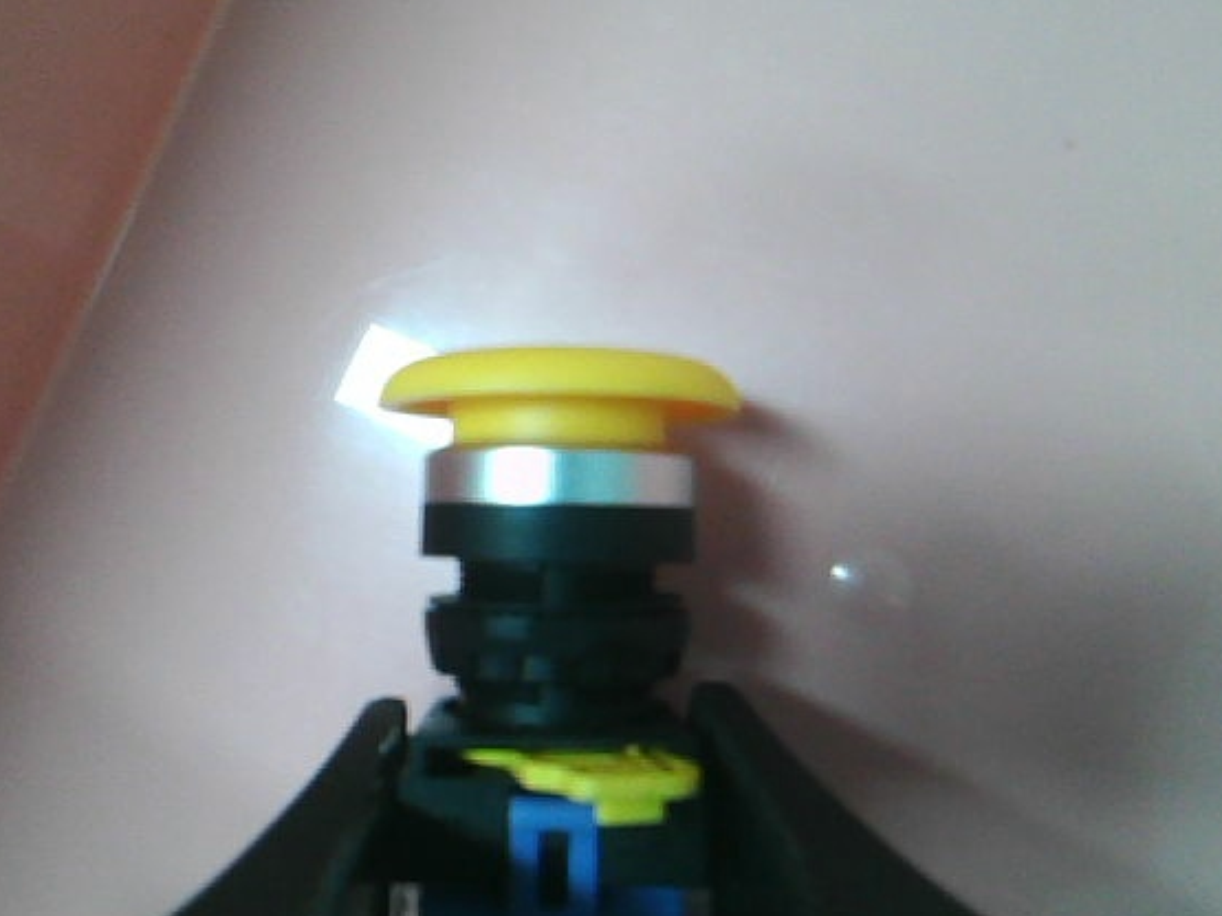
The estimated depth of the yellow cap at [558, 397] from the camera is 10 cm.
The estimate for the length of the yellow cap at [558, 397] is 4 cm.
